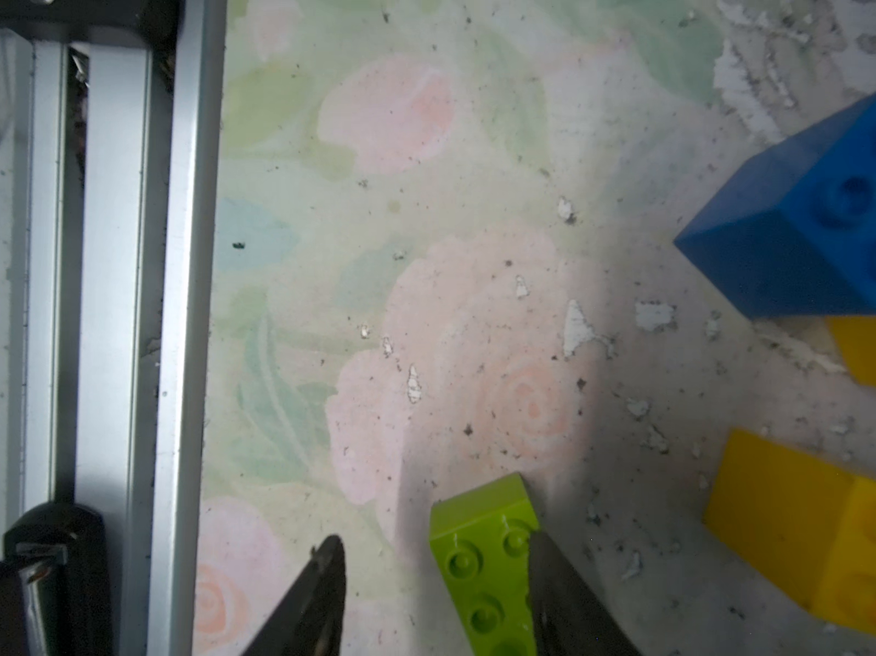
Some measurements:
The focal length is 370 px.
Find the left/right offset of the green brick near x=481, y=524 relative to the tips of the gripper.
0.6 inches right
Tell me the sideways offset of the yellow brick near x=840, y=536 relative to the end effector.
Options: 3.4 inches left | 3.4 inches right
3.4 inches right
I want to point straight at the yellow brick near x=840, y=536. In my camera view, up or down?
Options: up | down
up
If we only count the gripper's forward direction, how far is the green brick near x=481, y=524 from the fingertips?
0.3 inches
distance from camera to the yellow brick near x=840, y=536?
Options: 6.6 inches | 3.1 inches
3.1 inches
